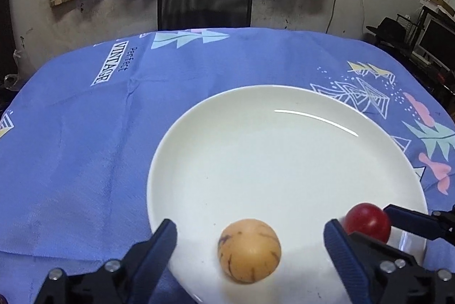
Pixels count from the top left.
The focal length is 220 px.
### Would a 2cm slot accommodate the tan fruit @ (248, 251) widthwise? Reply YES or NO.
NO

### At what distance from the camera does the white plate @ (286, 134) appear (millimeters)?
About 238mm

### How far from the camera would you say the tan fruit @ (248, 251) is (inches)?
About 4.8in

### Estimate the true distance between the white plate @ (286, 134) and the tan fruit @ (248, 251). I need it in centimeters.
About 14.7cm

